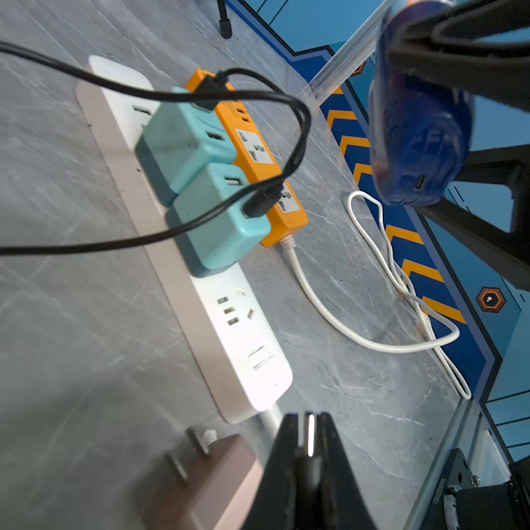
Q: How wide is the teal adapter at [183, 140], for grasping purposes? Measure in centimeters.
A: 4.9 cm.
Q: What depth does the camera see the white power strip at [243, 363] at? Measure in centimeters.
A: 16.2 cm.
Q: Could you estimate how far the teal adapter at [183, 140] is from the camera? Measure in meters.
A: 0.149 m.
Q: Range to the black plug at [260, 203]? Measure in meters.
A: 0.141 m.
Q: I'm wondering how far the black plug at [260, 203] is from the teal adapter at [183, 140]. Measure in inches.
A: 2.0 in.
